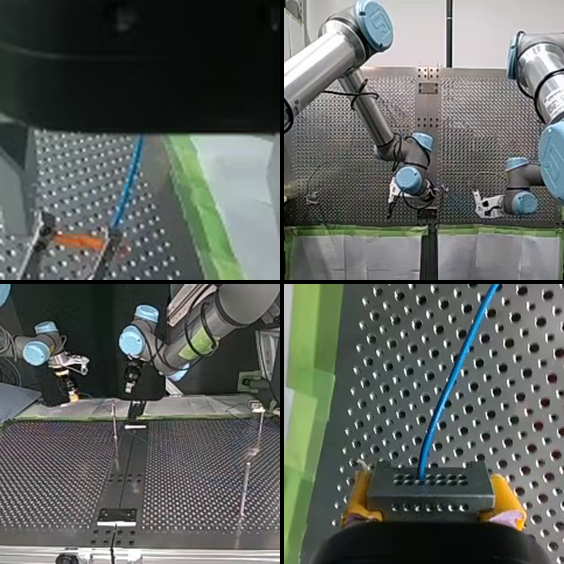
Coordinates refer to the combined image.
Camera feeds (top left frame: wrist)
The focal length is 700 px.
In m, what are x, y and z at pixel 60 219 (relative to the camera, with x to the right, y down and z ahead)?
(-0.065, 0.065, 0.568)

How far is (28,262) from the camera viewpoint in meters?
0.242

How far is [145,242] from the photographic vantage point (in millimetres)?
587

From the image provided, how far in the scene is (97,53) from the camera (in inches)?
3.32

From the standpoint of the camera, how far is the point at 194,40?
84mm

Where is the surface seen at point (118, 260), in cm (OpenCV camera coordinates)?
(-1.7, 9.5, 54.6)

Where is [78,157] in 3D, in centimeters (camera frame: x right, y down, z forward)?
(-5.9, 1.7, 67.7)

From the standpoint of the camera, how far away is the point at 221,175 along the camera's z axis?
30.95 inches

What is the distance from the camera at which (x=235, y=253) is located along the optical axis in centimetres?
63.6

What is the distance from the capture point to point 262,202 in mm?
772

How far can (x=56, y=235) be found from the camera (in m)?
0.242

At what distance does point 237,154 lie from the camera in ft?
2.837
